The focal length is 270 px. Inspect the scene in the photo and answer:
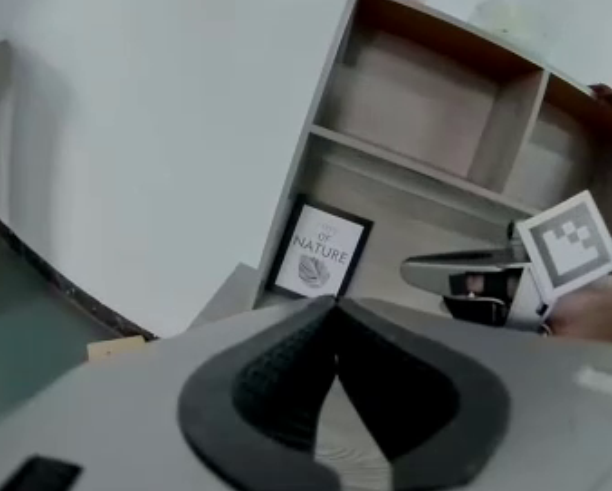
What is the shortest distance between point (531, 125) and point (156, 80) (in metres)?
0.711

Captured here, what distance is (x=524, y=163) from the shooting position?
43.4 centimetres

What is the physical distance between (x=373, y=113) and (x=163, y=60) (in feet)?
1.504

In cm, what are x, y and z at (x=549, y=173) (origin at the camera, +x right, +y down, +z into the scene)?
(50.3, -11.6, 43.1)

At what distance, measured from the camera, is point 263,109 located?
0.468m

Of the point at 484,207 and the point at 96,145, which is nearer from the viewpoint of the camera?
the point at 484,207

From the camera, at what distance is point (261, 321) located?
0.097 metres

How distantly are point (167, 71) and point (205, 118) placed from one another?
5.56 inches

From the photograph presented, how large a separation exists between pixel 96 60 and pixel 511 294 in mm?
878

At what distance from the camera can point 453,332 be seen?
0.082 m

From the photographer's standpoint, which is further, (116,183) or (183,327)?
(183,327)

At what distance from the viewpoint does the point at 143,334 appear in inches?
31.07

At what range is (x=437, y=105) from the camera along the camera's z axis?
41.8 cm

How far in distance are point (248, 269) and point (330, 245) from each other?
0.631ft

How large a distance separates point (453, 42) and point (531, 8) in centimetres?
24.5

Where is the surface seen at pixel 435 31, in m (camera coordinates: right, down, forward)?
(0.199, -0.314, 0.301)

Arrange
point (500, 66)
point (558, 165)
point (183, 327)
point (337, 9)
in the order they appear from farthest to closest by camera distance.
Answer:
1. point (183, 327)
2. point (558, 165)
3. point (337, 9)
4. point (500, 66)

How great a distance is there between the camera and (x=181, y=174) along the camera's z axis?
55.4 centimetres

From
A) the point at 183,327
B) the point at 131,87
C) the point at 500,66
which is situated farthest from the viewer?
the point at 183,327

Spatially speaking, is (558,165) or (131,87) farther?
(131,87)

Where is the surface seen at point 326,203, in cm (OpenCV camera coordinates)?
(4.0, -8.0, 53.0)

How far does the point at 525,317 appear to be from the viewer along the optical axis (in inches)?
7.38

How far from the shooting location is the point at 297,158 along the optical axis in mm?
369
